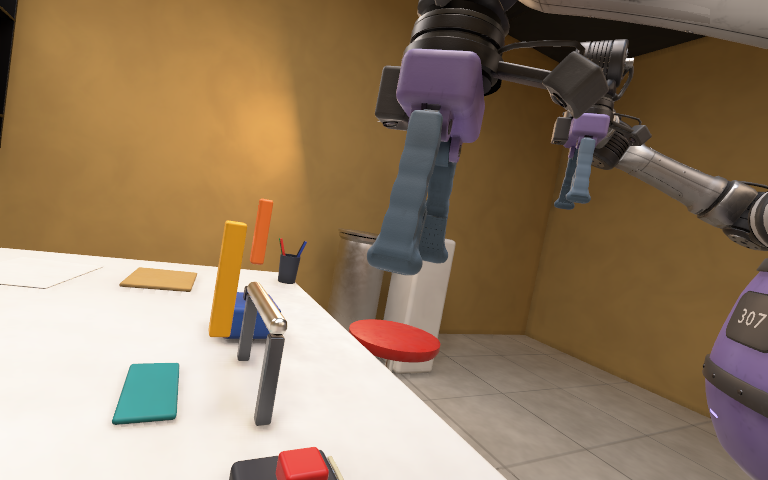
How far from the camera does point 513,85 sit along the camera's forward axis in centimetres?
366.4

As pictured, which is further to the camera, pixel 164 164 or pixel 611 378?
pixel 611 378

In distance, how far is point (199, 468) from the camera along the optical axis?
1.154ft

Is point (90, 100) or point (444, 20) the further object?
point (90, 100)

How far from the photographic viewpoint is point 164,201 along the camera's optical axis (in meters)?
2.437

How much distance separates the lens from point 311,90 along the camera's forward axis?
2776 mm

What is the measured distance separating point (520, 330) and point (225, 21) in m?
3.963

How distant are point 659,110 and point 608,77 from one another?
3567 millimetres

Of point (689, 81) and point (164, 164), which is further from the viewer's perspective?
point (689, 81)

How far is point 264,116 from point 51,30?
1194mm

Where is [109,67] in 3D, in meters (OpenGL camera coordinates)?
(-1.637, 1.029, -2.217)

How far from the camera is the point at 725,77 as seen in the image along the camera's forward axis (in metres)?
2.902

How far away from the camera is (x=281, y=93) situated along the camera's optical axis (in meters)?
2.681

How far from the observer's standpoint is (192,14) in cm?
237.2

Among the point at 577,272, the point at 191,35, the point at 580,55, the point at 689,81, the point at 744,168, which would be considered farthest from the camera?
the point at 577,272

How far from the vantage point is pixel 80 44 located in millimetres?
2143

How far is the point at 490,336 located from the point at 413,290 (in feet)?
6.027

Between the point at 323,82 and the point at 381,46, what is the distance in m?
0.594

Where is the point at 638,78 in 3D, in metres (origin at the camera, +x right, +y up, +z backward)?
(2.385, 1.513, -3.484)

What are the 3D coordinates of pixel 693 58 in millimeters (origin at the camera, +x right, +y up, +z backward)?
(2589, 1518, -3110)

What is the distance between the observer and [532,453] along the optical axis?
6.029ft

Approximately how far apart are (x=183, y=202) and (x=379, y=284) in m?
1.437

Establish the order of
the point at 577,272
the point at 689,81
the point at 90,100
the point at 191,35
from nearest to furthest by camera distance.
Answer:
the point at 90,100
the point at 191,35
the point at 689,81
the point at 577,272
